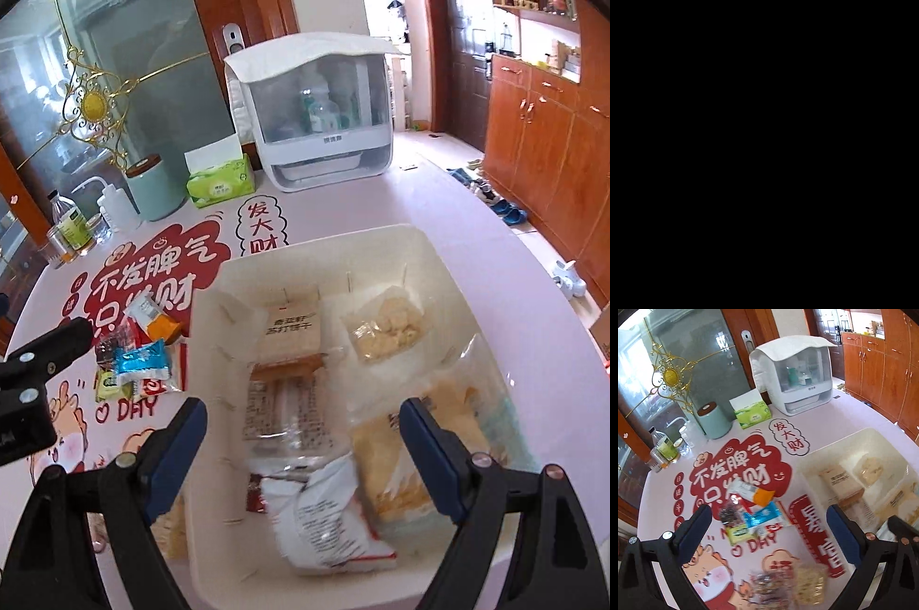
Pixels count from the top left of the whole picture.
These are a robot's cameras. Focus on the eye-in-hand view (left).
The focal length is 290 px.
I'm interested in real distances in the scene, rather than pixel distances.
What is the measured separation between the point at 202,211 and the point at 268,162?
0.18 m

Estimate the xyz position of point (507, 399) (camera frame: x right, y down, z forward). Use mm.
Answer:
(143, 64, 157)

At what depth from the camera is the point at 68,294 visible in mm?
486

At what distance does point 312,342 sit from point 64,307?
56.7cm

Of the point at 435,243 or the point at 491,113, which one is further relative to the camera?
the point at 491,113

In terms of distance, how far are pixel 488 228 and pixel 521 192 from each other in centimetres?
163.8

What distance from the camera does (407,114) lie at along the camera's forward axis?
2.50 metres

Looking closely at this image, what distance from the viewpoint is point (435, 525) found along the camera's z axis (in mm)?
172

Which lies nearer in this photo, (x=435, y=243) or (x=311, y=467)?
(x=311, y=467)

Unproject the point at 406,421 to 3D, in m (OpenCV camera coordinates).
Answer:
(0.040, 0.044, 0.099)

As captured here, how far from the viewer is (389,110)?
0.42 metres

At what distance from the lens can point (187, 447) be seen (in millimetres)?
85

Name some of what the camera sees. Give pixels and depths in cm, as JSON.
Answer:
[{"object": "cream plastic bin", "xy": [255, 277], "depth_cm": 30.8}, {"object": "tan cracker pack", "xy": [293, 329], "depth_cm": 28.2}]

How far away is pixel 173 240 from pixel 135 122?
1.104ft

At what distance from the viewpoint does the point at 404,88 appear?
7.548 ft

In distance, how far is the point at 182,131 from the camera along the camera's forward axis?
542 millimetres

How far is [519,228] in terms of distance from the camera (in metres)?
1.40

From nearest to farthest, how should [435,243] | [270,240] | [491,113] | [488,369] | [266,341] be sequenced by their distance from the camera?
1. [488,369]
2. [266,341]
3. [435,243]
4. [270,240]
5. [491,113]
